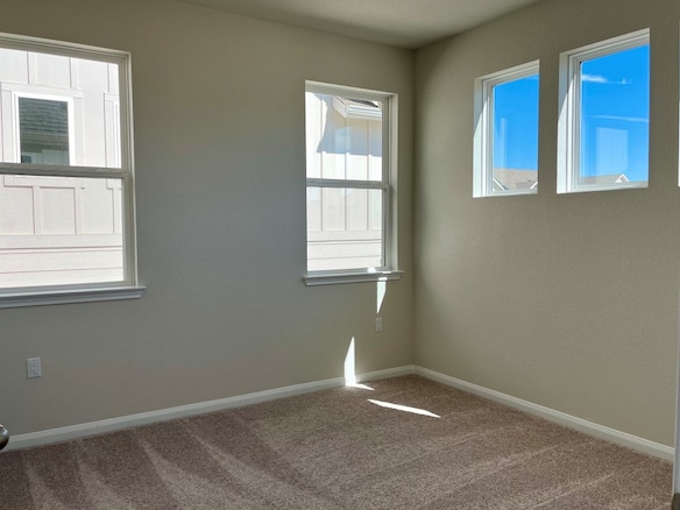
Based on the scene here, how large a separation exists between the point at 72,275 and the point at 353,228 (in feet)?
6.66

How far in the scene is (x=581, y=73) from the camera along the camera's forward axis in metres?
3.28

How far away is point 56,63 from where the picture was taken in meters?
3.10

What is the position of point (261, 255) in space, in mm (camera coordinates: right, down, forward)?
(-547, 4, 3742)

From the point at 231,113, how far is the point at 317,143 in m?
0.72

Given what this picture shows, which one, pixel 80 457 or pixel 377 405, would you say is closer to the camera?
pixel 80 457

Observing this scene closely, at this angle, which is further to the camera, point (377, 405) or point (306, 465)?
point (377, 405)

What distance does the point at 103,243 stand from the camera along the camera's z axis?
10.7ft

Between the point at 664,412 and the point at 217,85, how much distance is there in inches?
128

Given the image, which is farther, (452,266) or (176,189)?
(452,266)

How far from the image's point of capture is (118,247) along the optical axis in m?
3.33

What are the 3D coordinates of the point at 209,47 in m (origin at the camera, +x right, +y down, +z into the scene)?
(-0.85, -1.34, 3.48)

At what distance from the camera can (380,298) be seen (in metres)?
4.32

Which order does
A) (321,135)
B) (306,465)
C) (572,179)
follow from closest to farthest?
1. (306,465)
2. (572,179)
3. (321,135)

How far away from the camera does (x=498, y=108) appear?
3.84 metres

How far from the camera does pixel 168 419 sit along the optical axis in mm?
3429

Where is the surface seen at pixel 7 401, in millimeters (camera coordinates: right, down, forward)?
(-1848, 812, 2974)

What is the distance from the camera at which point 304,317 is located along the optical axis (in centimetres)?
395

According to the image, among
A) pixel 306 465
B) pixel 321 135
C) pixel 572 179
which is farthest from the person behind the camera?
pixel 321 135

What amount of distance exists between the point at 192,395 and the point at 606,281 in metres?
2.65

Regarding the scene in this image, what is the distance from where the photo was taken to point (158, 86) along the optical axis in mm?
3314

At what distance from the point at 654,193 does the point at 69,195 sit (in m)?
3.25

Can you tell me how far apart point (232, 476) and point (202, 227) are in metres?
1.58
